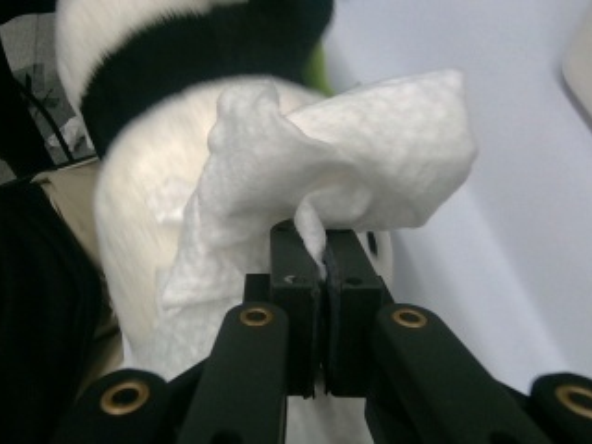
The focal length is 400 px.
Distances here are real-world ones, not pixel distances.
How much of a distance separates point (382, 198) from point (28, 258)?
1.125 feet

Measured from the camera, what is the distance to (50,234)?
0.357 metres

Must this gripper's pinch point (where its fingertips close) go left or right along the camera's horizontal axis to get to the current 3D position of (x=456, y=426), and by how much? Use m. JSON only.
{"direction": "right", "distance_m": 0.018}

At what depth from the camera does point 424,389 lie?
0.180 feet

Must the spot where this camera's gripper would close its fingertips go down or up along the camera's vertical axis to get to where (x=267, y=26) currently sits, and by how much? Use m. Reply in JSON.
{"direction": "up", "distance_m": 0.087}

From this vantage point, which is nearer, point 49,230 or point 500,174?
point 500,174

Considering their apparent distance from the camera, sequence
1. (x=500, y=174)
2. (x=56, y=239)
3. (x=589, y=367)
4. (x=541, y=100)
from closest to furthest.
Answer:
(x=589, y=367) → (x=500, y=174) → (x=541, y=100) → (x=56, y=239)

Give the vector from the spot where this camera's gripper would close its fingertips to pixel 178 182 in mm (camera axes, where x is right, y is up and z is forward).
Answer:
(-42, 20, 25)

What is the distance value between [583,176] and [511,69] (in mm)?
94

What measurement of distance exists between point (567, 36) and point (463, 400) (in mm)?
344

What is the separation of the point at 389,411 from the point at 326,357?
0.056ft

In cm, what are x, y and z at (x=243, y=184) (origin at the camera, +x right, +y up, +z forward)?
(-1.2, 0.8, 8.9)

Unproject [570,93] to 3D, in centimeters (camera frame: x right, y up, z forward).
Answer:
(18.2, 8.6, 27.8)

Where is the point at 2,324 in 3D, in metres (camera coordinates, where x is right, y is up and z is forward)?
(-0.221, -0.078, 0.286)

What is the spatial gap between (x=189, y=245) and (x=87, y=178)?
1.146ft

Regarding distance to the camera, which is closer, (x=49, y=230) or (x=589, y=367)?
(x=589, y=367)

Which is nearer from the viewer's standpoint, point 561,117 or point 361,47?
point 561,117

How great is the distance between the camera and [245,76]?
16.1 centimetres

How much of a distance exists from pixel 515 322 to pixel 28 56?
1.703m

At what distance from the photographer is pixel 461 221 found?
239mm

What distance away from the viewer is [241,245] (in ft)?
0.340

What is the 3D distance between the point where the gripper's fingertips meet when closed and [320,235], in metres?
0.017

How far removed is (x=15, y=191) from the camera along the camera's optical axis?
384 mm

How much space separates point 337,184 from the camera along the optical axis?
9.4cm

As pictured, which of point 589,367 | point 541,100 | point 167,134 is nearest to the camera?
point 167,134

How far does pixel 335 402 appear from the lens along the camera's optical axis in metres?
0.085

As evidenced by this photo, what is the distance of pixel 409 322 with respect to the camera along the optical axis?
7.1cm
